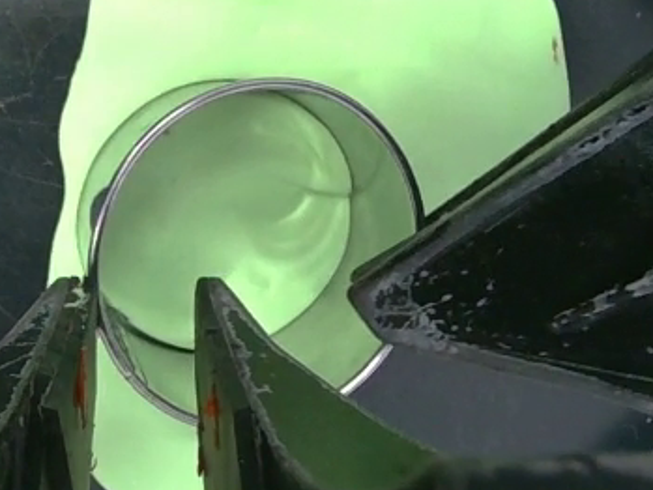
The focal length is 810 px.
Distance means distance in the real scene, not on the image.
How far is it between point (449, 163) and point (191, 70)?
0.224 feet

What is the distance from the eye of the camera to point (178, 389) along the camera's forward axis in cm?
18.4

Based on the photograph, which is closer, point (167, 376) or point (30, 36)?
point (30, 36)

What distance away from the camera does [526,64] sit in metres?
0.207

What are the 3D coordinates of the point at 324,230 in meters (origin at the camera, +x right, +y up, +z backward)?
(-0.001, 0.004, -0.197)

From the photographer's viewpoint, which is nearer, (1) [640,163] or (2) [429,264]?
(1) [640,163]

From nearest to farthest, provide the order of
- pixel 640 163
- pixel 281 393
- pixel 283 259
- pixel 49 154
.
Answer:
1. pixel 281 393
2. pixel 640 163
3. pixel 49 154
4. pixel 283 259

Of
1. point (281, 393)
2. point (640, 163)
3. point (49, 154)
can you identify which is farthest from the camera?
point (49, 154)

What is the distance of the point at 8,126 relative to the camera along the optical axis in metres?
0.165

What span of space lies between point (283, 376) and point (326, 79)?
0.332 feet

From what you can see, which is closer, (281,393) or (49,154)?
(281,393)

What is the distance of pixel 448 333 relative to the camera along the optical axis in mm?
153

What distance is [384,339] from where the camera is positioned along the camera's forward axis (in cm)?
16.0

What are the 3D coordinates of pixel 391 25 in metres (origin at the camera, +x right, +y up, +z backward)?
(0.014, 0.051, -0.190)

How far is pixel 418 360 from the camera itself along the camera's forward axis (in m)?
0.221

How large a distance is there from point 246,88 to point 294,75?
0.62 inches

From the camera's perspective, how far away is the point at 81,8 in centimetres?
16.5

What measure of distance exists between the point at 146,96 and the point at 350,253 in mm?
61

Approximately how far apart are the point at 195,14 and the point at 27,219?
0.059m

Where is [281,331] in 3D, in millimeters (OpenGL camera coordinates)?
(-12, -21, -200)

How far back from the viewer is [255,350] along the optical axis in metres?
0.110

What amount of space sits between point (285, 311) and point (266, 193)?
30 mm

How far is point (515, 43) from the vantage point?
20.4 centimetres
